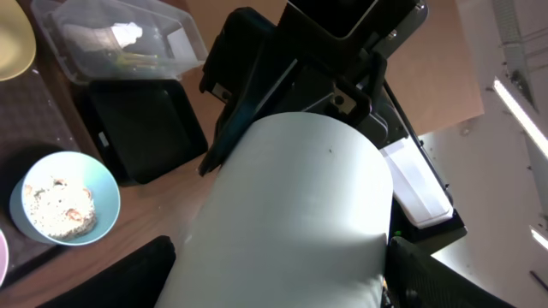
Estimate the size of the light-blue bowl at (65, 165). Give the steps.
True size ≈ 11.8 cm
Edges: (64, 151), (64, 245)
Apparent size = 245 - 151 = 94 px
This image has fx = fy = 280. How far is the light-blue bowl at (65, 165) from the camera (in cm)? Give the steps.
Distance from the camera = focal length * true size / apparent size = 280 * 11.8 / 94 = 35.1 cm
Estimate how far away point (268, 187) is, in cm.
8.3
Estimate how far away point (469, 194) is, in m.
3.218
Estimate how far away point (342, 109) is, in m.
0.168
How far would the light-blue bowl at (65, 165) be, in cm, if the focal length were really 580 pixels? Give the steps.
Distance from the camera = focal length * true size / apparent size = 580 * 11.8 / 94 = 72.8 cm
